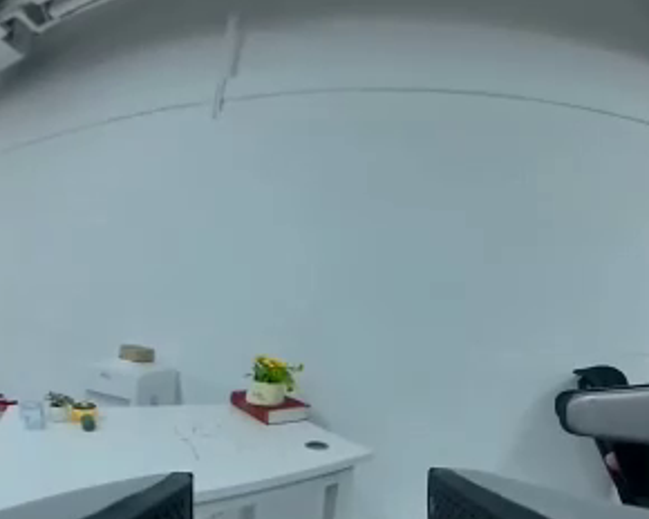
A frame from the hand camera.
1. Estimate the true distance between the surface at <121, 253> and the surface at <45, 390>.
Just about 3.3 ft.
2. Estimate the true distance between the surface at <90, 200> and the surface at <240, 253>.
Just about 3.6 ft.
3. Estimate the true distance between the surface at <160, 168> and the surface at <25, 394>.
Just about 5.5 ft.
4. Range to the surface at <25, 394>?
5.3 ft, roughly.
